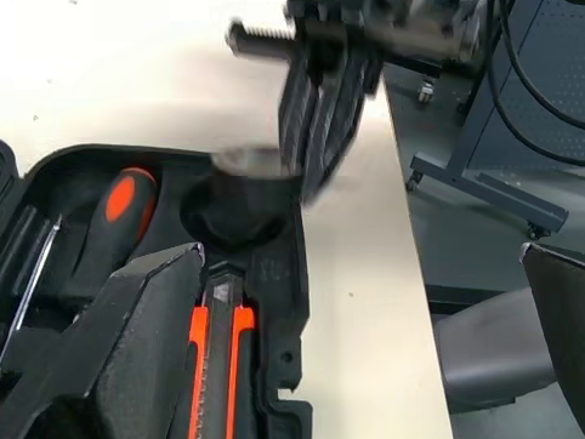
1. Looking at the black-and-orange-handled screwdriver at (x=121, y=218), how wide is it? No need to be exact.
Around 0.02 m.
